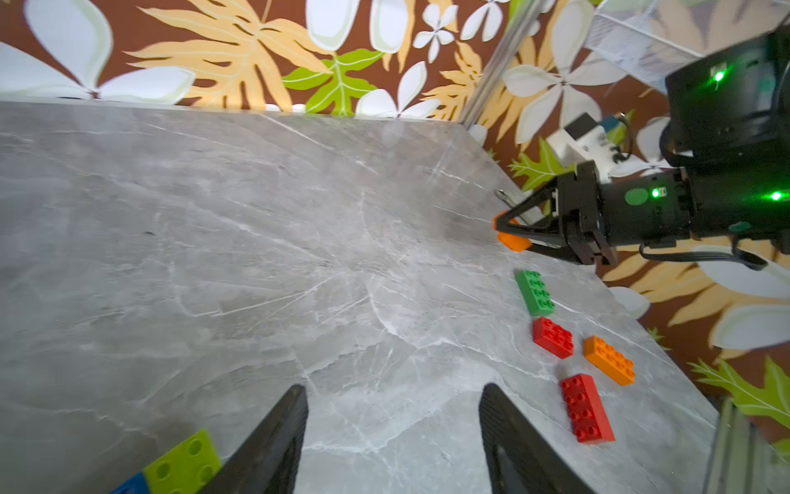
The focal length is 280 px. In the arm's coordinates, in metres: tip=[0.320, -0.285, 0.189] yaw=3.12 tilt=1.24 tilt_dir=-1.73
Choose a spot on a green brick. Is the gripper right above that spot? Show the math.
Green brick: pixel (536, 295)
Where the gripper would land: (309, 464)
Gap right in the picture ≈ 0.287 m
Gap up in the picture ≈ 0.195 m
Picture right, in the arm's axes = (cos(yaw), sin(yaw)) = (cos(3.12), sin(3.12)) = (-1.000, 0.022)
Picture up, in the arm's axes = (-sin(yaw), cos(yaw)) = (-0.022, -1.000)
Move = gap right · picture right + gap up · picture up = 0.287 · (-1.000, 0.022) + 0.195 · (-0.022, -1.000) = (-0.291, -0.189) m
Goal = tip + move = (0.320, -0.285) + (-0.291, -0.189) = (0.029, -0.474) m
Distance to move = √((-0.291)² + (-0.189)²) = 0.347 m
Lined up (within 0.02 m)? 0.347 ≥ 0.02, so no
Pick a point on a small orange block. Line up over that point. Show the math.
Small orange block: pixel (605, 357)
Where the gripper would land: (309, 464)
Gap right in the picture ≈ 0.380 m
Gap up in the picture ≈ 0.124 m
Picture right, in the arm's axes = (cos(yaw), sin(yaw)) = (cos(3.12), sin(3.12)) = (-1.000, 0.022)
Picture up, in the arm's axes = (-sin(yaw), cos(yaw)) = (-0.022, -1.000)
Move = gap right · picture right + gap up · picture up = 0.380 · (-1.000, 0.022) + 0.124 · (-0.022, -1.000) = (-0.383, -0.116) m
Goal = tip + move = (0.320, -0.285) + (-0.383, -0.116) = (-0.063, -0.401) m
Distance to move = √((-0.383)² + (-0.116)²) = 0.400 m
Lined up already (within 0.02 m)? 0.400 ≥ 0.02, so no
